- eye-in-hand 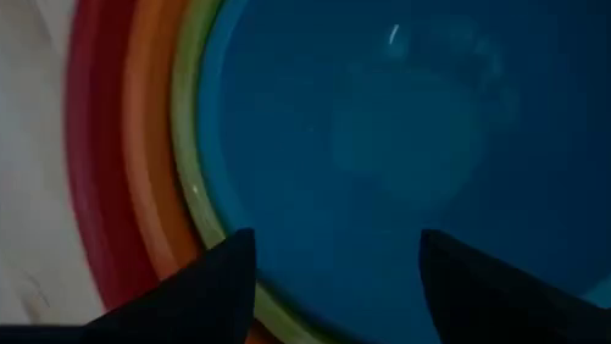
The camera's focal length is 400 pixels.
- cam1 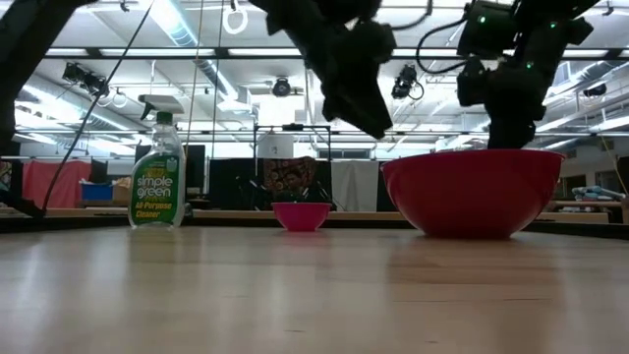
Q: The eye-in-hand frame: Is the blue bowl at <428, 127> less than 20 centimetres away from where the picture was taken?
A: yes
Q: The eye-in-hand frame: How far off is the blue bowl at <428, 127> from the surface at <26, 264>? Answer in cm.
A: 23.3 centimetres
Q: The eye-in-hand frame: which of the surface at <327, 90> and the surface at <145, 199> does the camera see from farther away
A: the surface at <327, 90>
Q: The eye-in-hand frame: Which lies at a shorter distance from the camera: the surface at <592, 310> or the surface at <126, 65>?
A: the surface at <592, 310>
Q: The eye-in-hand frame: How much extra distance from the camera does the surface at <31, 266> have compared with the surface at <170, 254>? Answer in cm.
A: 11.4 centimetres
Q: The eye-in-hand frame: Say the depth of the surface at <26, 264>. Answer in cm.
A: 22.6 centimetres
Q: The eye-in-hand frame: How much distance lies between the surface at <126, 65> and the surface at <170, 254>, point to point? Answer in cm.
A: 5.6 centimetres
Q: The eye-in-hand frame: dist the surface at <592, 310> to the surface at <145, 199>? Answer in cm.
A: 10.4 centimetres
